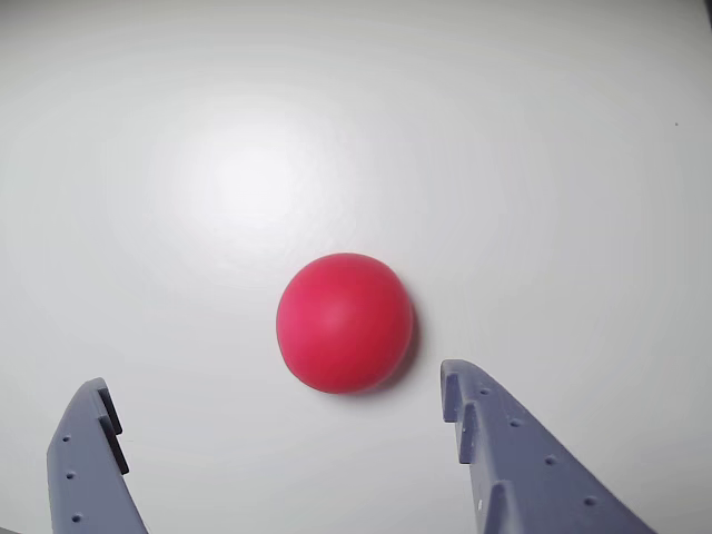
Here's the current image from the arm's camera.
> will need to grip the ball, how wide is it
5.8 cm
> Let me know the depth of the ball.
23.3 cm
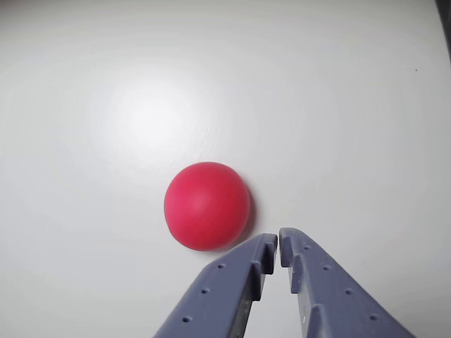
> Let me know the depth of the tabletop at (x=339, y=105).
30.5 cm
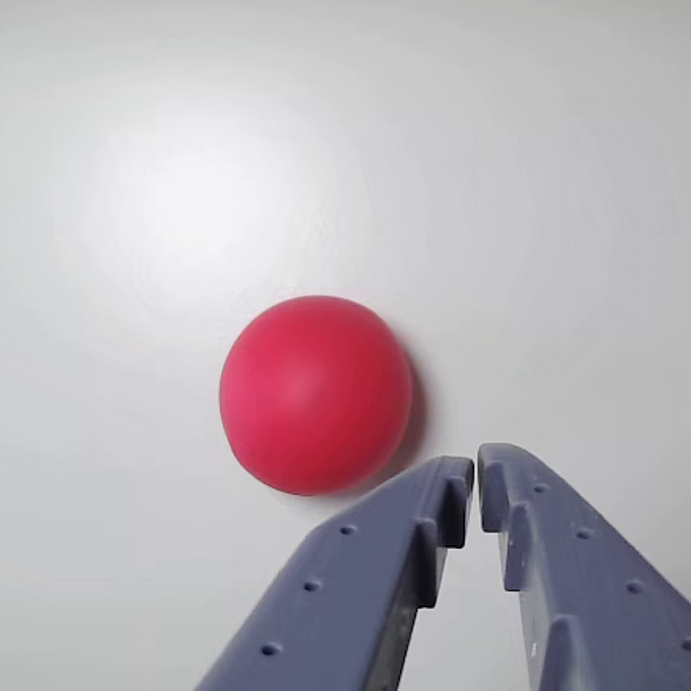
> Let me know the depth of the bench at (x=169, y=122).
30.4 cm
